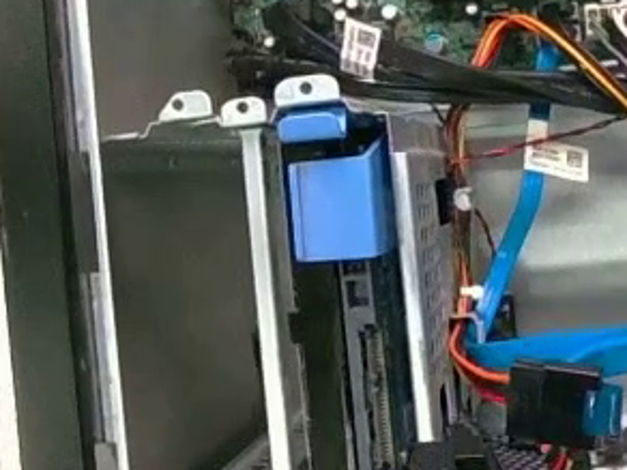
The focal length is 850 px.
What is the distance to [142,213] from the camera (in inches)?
11.70

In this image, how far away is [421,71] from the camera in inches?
11.30

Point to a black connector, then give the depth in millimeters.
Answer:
(550, 398), 183 millimeters

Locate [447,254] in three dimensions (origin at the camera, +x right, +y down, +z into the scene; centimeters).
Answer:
(4.6, 0.6, 29.0)

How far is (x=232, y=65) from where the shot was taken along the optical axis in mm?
337

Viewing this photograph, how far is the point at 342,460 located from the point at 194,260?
0.124m

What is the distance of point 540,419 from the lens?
186mm

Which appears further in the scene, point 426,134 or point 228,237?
point 228,237

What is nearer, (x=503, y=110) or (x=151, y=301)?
(x=151, y=301)

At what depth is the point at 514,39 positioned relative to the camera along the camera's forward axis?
0.340 metres

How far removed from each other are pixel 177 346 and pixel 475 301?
0.348ft

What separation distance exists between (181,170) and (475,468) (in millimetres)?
200

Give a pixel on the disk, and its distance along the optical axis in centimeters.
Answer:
(344, 211), 22.3 centimeters

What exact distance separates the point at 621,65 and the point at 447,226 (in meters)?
0.083

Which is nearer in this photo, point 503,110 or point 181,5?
point 181,5

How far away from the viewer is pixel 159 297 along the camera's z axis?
30.3cm

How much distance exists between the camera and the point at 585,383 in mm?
177

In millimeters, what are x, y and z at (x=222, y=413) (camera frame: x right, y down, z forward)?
(-34, 67, 339)

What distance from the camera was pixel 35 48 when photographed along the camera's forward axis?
0.227 meters
